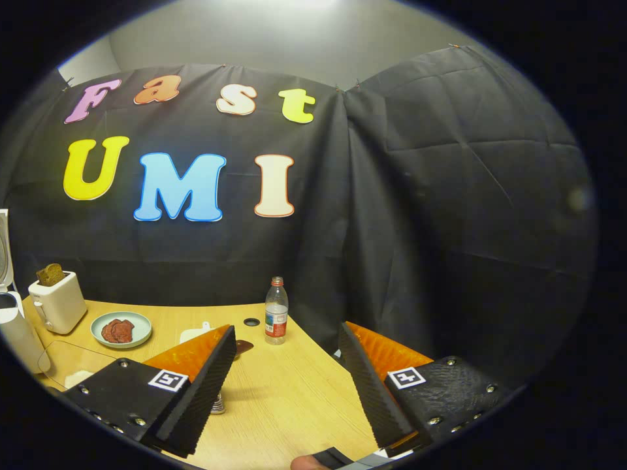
depth order the point at (307,375) vs the point at (386,301) - farther: the point at (386,301)
the point at (236,308) z distance from camera: 69.0 cm
d(the point at (386,301), the point at (437,249)): 27.6 cm
point-to-point distance the point at (390,261)–the point at (307,375): 52.5 cm
the point at (219,181) distance to camera: 74.0 cm
distance camera to the point at (390,261): 72.9 cm
